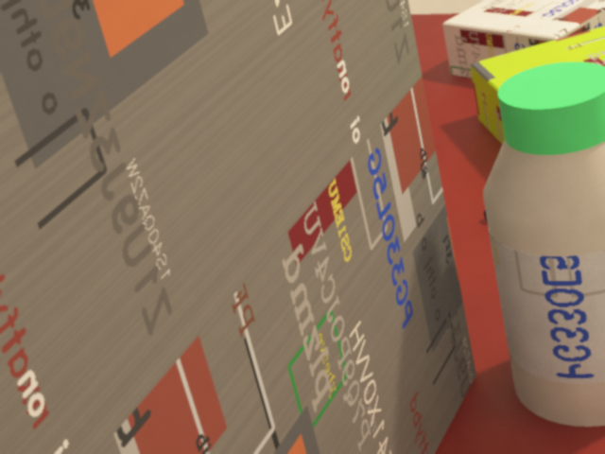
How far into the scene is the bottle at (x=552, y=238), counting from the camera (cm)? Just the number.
30.8
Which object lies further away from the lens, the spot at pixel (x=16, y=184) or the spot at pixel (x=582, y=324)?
spot at pixel (x=582, y=324)
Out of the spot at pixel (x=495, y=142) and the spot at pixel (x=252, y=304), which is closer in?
spot at pixel (x=252, y=304)
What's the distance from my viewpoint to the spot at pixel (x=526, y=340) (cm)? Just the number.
33.1
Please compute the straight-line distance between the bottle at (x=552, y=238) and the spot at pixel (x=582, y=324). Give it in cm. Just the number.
2.7
